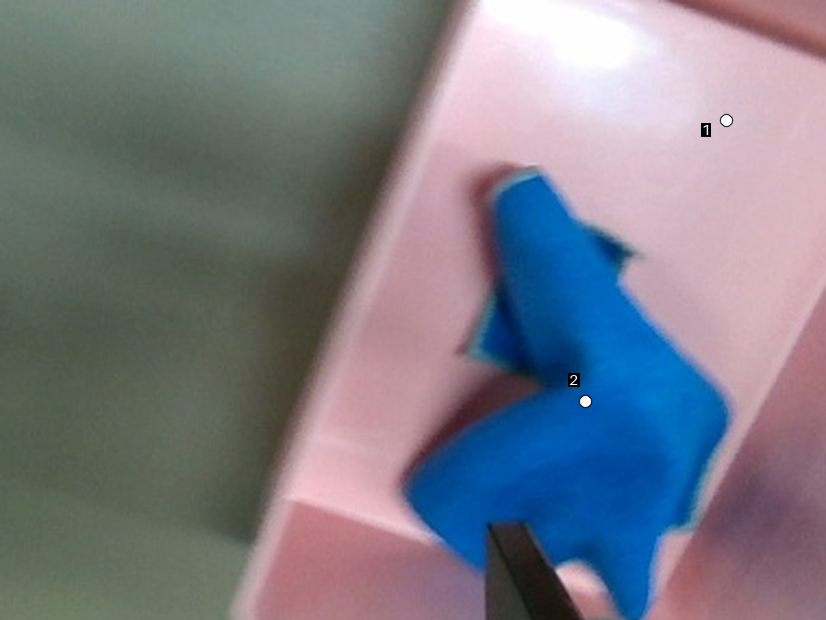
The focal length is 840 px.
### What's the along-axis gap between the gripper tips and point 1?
Point 1: 238 millimetres.

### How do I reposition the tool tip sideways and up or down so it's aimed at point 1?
Shift 215 millimetres to the right and 84 millimetres up.

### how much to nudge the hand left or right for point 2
My estimate is 132 millimetres to the right.

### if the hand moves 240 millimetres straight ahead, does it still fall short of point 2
no

